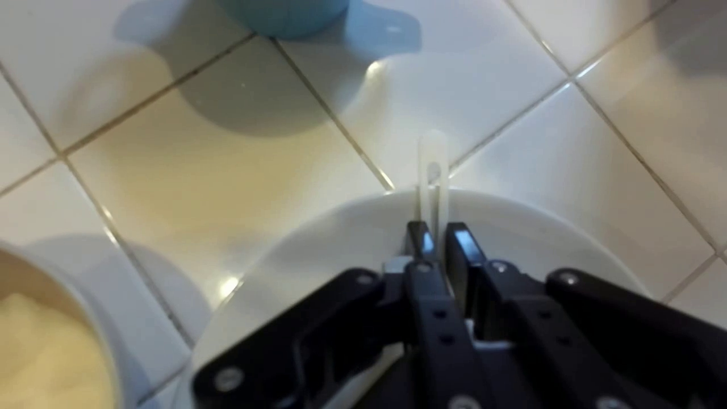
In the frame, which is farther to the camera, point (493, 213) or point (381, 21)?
point (381, 21)

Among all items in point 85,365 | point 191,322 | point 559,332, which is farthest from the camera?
point 191,322

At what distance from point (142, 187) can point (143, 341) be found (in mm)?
68

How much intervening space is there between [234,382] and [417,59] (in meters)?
0.18

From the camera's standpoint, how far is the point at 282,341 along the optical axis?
0.10 metres

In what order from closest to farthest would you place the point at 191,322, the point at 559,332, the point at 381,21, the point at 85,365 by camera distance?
1. the point at 559,332
2. the point at 85,365
3. the point at 191,322
4. the point at 381,21

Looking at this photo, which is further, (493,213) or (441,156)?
(441,156)

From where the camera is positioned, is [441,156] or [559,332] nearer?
[559,332]

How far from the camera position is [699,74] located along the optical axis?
0.23 metres

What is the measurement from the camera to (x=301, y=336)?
0.316 ft

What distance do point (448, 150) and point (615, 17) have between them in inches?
4.79

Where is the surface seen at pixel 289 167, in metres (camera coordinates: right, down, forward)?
(-0.036, -0.018, 0.198)

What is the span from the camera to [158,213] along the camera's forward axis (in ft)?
0.62

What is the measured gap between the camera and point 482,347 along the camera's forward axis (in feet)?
0.32

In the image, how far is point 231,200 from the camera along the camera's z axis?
0.19m

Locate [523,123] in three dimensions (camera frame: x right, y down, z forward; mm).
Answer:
(81, -42, 212)

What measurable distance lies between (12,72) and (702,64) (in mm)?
350

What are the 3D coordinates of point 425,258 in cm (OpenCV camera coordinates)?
(2.0, 1.7, 13.6)

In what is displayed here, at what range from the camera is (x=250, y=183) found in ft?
0.64

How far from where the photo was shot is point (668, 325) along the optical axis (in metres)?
0.10

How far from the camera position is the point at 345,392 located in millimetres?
113

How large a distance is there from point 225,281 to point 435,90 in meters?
0.14

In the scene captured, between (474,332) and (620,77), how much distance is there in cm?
17.3
